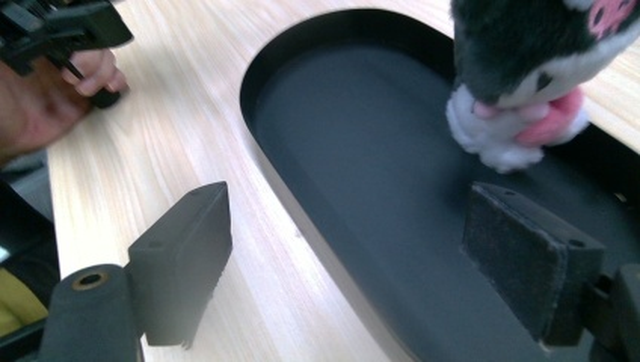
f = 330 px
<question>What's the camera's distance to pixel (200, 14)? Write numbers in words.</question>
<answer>Thirty-six centimetres</answer>
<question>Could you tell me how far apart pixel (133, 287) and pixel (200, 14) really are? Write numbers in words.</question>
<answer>Thirty-seven centimetres</answer>
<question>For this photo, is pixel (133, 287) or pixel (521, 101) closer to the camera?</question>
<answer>Pixel (133, 287)</answer>
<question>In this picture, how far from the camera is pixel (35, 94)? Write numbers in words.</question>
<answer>Twenty-seven centimetres</answer>
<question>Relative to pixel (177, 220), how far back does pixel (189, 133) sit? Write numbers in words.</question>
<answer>Nineteen centimetres</answer>
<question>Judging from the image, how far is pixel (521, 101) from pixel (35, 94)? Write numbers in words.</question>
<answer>Thirty-five centimetres</answer>
